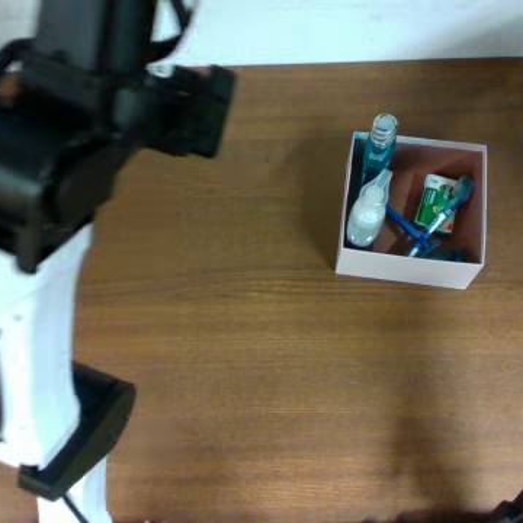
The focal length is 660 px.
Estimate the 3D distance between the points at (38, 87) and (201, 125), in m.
0.163
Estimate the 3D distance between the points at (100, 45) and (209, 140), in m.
0.170
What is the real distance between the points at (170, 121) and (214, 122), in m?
0.036
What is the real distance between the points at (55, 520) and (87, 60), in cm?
44.5
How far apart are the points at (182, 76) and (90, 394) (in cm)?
24.7
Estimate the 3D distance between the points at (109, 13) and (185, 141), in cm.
15.5
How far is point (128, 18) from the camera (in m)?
0.358
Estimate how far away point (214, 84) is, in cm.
49.9
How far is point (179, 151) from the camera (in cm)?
49.8
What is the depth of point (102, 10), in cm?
33.7
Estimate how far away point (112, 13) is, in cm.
34.8
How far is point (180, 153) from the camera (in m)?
0.498
